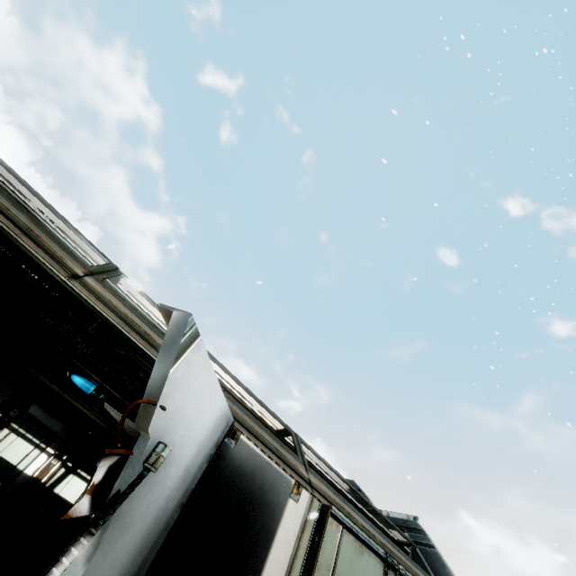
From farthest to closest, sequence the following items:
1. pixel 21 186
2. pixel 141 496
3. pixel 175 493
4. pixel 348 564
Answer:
pixel 21 186 → pixel 348 564 → pixel 175 493 → pixel 141 496

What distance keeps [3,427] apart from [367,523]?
30.3ft

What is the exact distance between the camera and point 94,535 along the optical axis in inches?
59.8

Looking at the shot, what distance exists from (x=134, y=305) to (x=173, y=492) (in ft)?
9.22

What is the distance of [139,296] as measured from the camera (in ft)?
19.1

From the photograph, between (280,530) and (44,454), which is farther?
(44,454)

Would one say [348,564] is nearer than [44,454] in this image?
Yes

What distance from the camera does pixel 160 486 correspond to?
204 cm

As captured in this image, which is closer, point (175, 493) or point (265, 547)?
point (175, 493)

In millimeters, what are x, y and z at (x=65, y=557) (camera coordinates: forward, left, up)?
(1429, 1105, -1337)

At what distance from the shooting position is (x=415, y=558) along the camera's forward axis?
5.37 metres

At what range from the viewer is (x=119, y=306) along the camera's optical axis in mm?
3082

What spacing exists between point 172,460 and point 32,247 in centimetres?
226

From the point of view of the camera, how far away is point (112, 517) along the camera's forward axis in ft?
5.58

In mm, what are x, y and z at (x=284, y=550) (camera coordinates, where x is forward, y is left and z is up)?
(2852, 31, -2598)

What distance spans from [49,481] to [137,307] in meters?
7.28

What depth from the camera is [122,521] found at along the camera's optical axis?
1.78 meters

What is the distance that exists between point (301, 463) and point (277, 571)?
49.3 inches

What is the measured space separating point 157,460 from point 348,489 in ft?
24.1

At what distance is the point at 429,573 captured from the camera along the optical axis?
16.6ft

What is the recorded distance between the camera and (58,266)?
2705 millimetres

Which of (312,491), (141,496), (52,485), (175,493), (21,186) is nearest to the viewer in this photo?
(141,496)

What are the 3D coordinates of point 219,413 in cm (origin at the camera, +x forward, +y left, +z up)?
(261, 62, -114)
